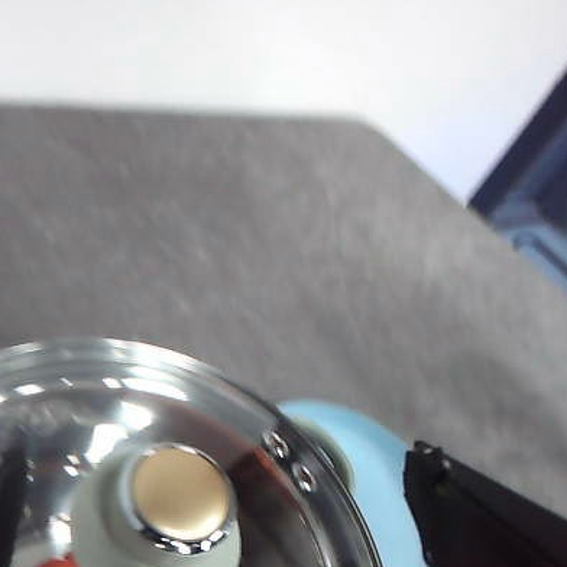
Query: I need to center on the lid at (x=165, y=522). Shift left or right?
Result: left
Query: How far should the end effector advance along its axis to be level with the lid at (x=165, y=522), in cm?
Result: approx. 9.0 centimetres
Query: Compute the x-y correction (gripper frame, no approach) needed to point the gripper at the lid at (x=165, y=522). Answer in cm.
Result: left 2.0 centimetres, then down 7.4 centimetres
